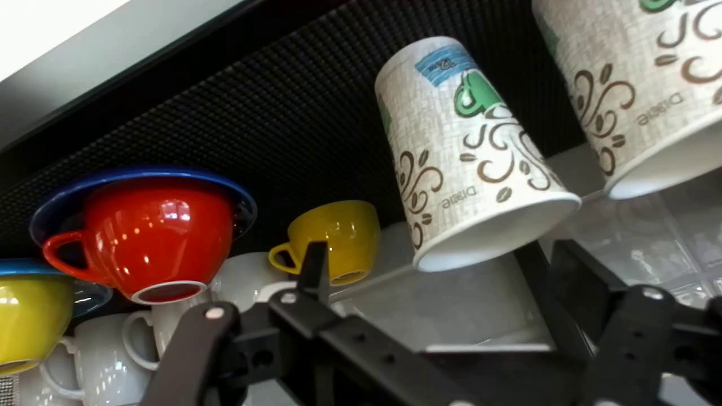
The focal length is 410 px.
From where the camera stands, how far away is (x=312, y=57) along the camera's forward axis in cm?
21.6

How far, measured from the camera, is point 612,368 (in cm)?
7.8

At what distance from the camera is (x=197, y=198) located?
0.259 m

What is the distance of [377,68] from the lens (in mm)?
239

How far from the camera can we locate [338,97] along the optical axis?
25.1 centimetres

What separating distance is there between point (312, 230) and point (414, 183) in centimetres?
19.8

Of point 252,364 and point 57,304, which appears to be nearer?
point 252,364

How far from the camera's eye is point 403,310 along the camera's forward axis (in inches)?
17.74

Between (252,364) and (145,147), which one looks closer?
(252,364)

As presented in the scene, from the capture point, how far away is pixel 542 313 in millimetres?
401

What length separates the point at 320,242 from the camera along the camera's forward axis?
150mm

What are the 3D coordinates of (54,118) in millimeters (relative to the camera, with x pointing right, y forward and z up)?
(-153, 205, 43)

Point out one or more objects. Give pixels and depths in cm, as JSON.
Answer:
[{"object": "patterned paper cup", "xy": [462, 151], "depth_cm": 19.0}, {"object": "red cup", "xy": [158, 237], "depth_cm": 24.7}, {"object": "yellow cup", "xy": [339, 237], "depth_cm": 38.1}]

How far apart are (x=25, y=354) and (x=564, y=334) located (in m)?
0.438

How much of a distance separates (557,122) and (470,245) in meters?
0.206

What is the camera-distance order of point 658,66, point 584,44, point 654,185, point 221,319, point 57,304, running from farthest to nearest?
point 57,304, point 654,185, point 584,44, point 658,66, point 221,319

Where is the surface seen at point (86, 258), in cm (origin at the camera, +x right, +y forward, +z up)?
(-17.8, 26.5, -3.4)

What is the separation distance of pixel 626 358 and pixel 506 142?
0.124 m
